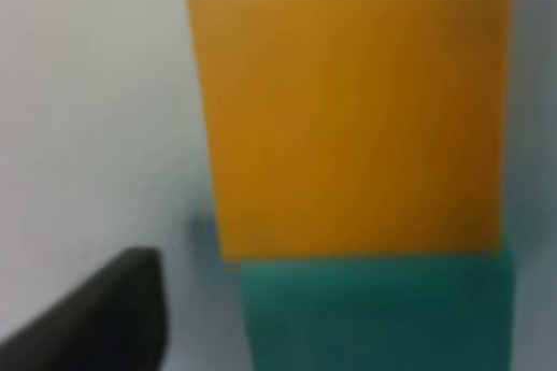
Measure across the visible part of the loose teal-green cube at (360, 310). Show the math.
Real span ~ 4.2 cm
Opposite edges: (243, 310), (512, 310)
Span in pixels = 512 - 243 = 269 px
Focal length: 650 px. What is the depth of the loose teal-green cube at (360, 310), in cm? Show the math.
Distance from the camera = focal length * real span / span in pixels = 650 * 4.2 / 269 = 10.1 cm
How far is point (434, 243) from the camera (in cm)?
10.0
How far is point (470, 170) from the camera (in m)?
0.10
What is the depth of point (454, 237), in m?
0.10
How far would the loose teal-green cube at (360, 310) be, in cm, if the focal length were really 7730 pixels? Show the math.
Distance from the camera = focal length * real span / span in pixels = 7730 * 4.2 / 269 = 120.7 cm
